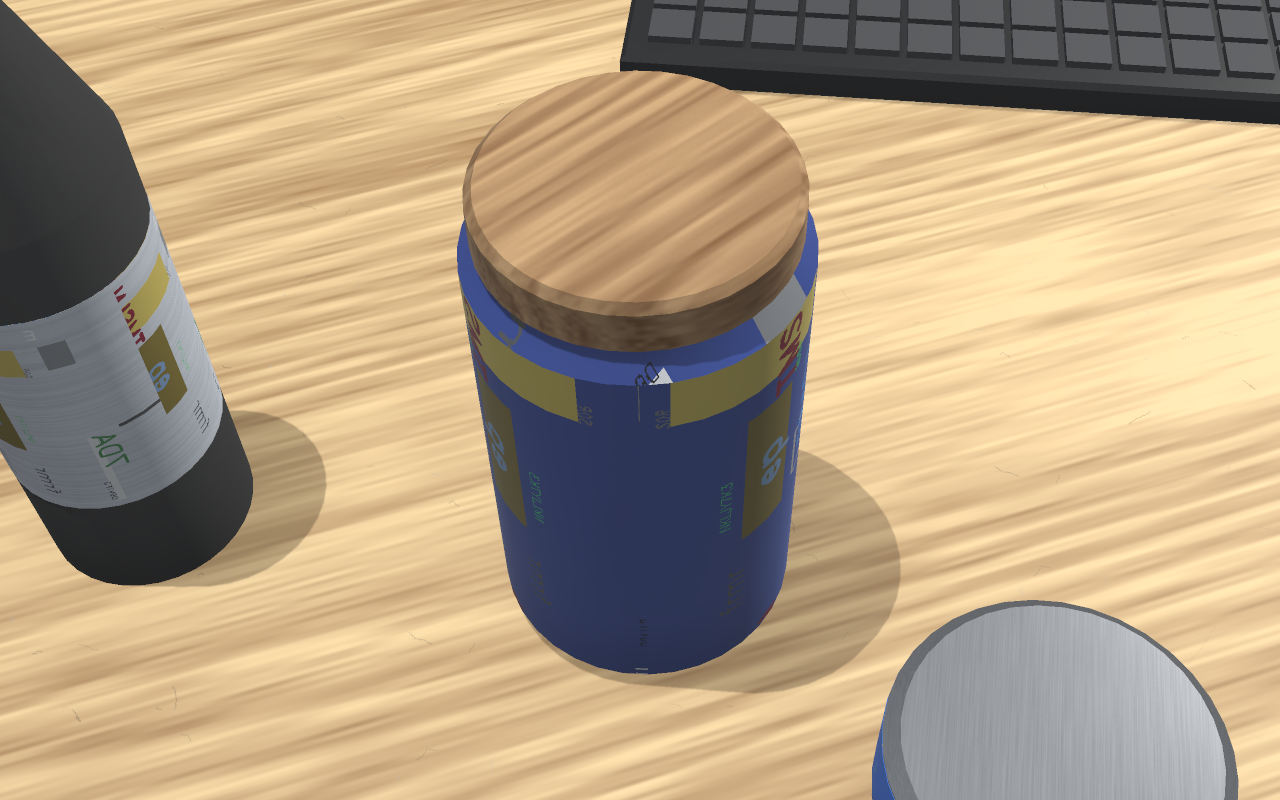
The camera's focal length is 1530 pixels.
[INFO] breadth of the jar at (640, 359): 7.6 centimetres.
